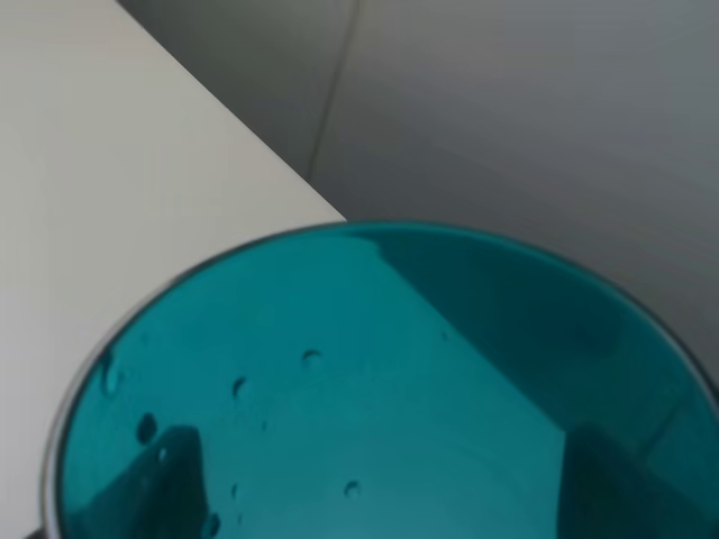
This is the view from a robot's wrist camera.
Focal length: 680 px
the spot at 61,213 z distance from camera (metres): 0.350
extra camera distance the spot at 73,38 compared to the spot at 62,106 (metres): 0.072
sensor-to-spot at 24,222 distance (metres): 0.339
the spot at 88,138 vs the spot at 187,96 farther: spot at 187,96
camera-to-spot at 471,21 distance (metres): 0.473
